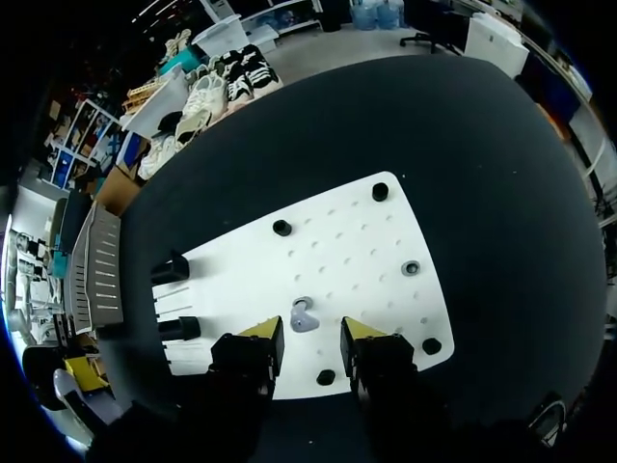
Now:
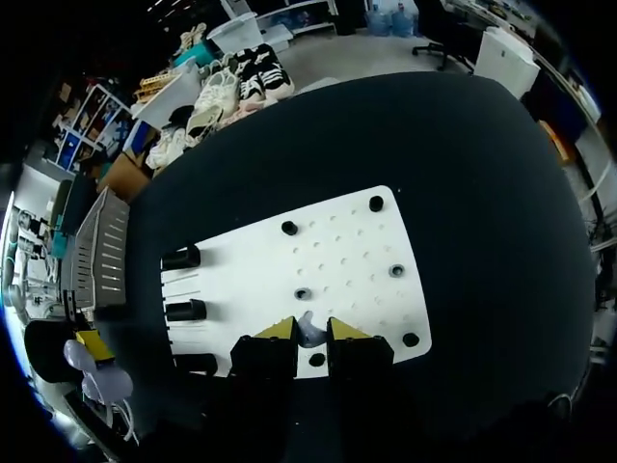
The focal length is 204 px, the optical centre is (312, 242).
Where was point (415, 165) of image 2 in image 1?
[419, 147]
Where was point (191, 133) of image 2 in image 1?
[180, 139]
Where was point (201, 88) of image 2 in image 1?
[188, 93]
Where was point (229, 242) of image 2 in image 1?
[219, 249]
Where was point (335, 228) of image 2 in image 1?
[336, 223]
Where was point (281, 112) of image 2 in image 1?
[271, 104]
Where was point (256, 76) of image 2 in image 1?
[244, 76]
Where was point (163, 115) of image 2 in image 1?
[152, 124]
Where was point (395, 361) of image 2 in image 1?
[414, 370]
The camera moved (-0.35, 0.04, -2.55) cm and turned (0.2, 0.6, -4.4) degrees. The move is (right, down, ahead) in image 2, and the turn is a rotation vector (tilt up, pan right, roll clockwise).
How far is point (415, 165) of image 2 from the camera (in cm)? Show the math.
Match in image 1: (419, 147)
Lens distortion: too large to triangulate
Depth by eye ≈ 18.3 cm
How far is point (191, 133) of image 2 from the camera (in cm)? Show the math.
Match in image 1: (180, 139)
Lens distortion: too large to triangulate
Depth by eye ≈ 50.8 cm
